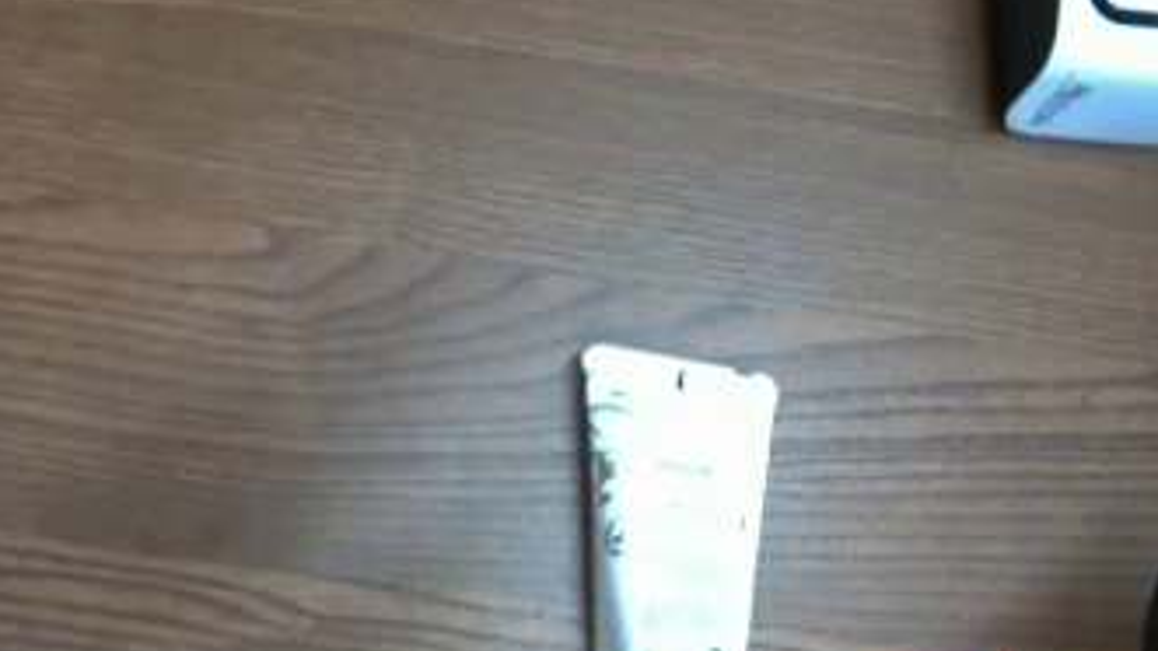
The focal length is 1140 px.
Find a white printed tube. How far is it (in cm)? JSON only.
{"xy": [680, 411], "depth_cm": 42.0}
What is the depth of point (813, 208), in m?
0.461
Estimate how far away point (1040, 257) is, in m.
0.466
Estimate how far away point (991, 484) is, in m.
0.435
